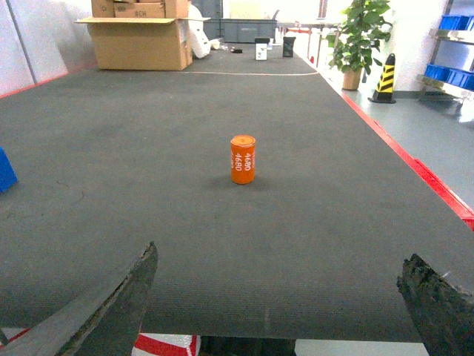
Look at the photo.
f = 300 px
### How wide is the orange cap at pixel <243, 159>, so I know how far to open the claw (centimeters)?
4.2cm

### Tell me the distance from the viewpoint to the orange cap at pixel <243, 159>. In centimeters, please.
52.8cm

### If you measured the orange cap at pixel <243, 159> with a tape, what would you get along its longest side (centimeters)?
9.0cm

